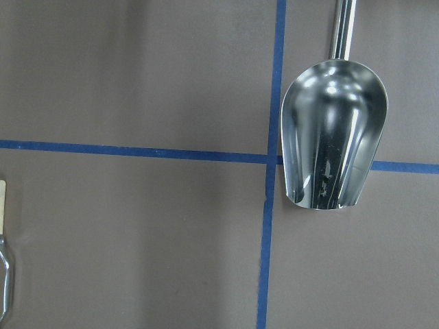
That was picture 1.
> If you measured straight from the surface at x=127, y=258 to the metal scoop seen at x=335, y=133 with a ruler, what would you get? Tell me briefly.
About 25.6 cm, straight-line.
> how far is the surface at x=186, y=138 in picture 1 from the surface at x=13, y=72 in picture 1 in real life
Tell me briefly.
Straight line: 22.1 cm.
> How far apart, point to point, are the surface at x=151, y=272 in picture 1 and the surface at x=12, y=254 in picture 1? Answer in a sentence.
It comes to 16.6 cm.
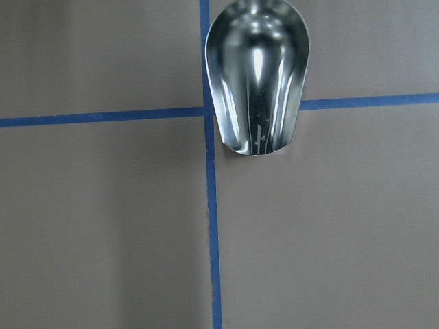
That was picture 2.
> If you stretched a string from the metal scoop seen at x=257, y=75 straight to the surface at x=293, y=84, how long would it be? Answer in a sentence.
I get 3.5 cm.
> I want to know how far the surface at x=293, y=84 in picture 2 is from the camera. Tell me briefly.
About 30.0 cm.
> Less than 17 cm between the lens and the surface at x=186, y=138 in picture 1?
no
